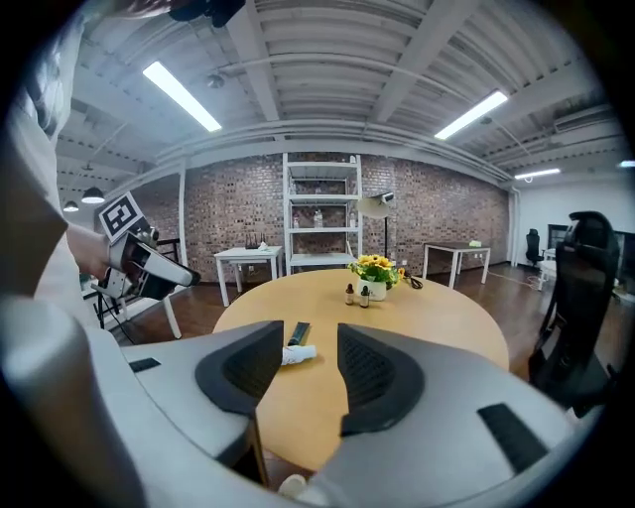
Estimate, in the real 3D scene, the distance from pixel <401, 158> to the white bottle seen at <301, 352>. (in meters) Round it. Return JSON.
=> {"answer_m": 3.4}
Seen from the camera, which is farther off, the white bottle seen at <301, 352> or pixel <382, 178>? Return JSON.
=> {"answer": "pixel <382, 178>"}
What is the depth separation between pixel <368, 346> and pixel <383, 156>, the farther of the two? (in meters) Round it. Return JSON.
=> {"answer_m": 2.3}
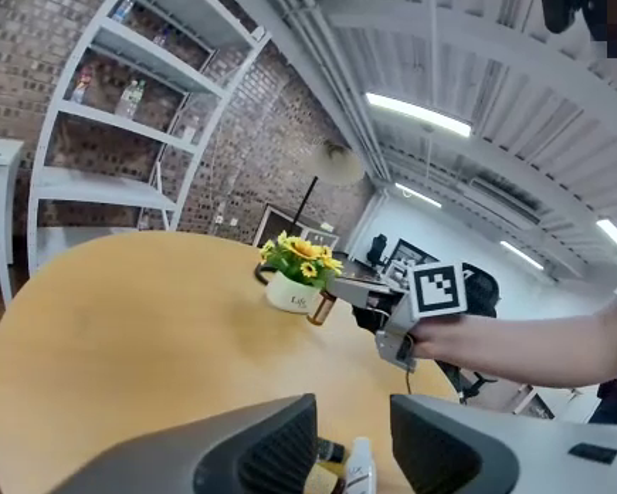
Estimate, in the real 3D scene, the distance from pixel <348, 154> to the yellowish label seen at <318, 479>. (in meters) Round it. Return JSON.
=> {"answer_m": 0.7}
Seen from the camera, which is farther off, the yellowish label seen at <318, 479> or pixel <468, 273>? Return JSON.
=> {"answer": "pixel <468, 273>"}
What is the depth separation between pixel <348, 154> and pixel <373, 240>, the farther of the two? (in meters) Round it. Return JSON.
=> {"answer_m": 4.9}
